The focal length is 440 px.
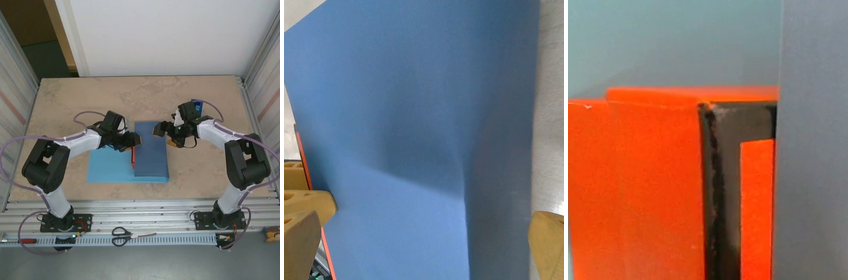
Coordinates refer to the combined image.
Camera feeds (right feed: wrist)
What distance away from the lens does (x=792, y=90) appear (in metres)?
0.063

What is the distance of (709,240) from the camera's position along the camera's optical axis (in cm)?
6.1

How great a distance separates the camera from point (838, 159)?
71 millimetres

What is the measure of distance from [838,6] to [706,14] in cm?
7.6

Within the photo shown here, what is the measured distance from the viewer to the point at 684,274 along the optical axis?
66mm

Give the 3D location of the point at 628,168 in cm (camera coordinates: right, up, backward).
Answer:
(-1.4, -0.5, -7.7)

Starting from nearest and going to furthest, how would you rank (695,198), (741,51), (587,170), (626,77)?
(695,198) → (587,170) → (626,77) → (741,51)

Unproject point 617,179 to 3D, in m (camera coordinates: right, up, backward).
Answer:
(-0.016, -0.007, -0.081)

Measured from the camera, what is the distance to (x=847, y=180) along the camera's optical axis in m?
0.074

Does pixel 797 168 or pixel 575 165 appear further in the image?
pixel 575 165

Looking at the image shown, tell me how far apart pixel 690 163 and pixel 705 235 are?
0.035ft

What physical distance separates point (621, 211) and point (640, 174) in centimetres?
1.2

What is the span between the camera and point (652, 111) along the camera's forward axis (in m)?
0.068

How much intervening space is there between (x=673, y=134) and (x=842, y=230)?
35 mm

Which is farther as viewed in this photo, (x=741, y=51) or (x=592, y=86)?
(x=741, y=51)

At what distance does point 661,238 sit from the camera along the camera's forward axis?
0.071 meters

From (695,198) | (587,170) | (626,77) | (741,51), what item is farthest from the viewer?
(741,51)

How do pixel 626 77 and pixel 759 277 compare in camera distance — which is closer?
pixel 759 277

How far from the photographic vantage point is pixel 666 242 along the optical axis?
70 mm

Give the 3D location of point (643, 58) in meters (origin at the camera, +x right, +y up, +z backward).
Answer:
(-0.018, 0.022, -0.127)

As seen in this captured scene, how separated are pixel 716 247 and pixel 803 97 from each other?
2.5cm

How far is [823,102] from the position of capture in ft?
0.222
